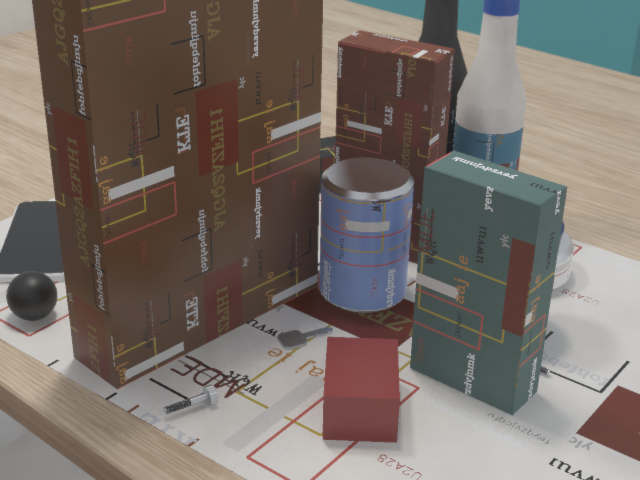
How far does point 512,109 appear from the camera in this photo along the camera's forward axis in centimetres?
88.8

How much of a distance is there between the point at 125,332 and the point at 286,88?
0.704ft

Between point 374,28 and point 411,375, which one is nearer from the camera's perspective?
point 411,375

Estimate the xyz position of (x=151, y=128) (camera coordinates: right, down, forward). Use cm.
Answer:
(-11.3, -7.4, 69.4)

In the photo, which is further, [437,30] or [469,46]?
[469,46]

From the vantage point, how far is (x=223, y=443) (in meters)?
0.709

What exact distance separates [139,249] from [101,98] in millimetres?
119

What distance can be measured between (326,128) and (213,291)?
1.458 ft

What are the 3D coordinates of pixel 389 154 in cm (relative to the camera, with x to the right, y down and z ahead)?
(6.0, -7.4, 89.3)

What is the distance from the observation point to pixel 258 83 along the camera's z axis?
75.1cm

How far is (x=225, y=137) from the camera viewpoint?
0.747m

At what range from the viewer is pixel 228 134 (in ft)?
2.453

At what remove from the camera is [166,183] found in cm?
72.1

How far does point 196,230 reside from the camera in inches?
29.87

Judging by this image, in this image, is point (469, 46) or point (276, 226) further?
point (469, 46)

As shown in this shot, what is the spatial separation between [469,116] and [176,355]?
326mm

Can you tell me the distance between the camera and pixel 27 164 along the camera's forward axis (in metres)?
1.097
